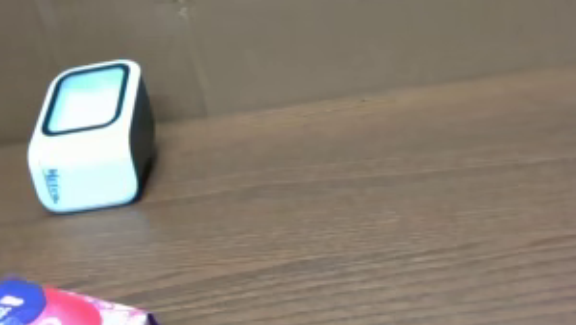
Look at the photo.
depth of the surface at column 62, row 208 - 52.4 centimetres
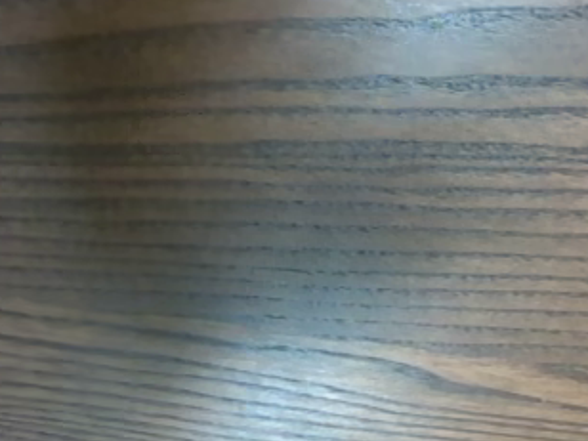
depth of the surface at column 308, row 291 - 19.7 centimetres
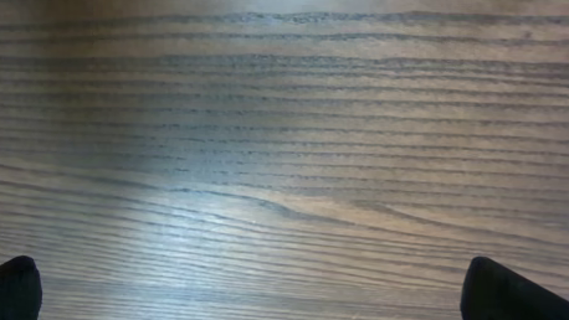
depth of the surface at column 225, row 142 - 19.3 centimetres
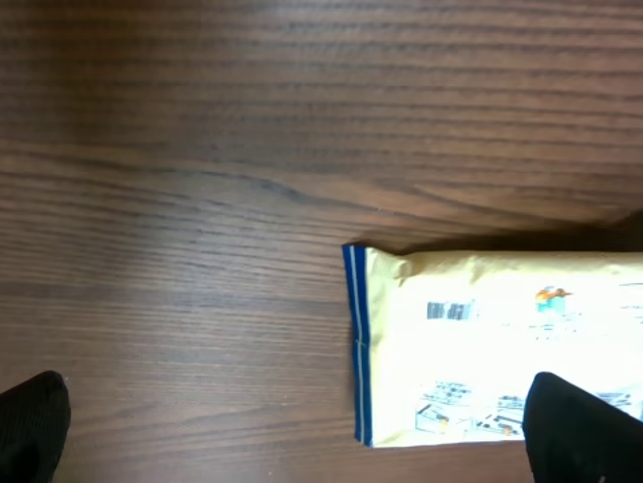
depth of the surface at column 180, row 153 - 17.6 centimetres
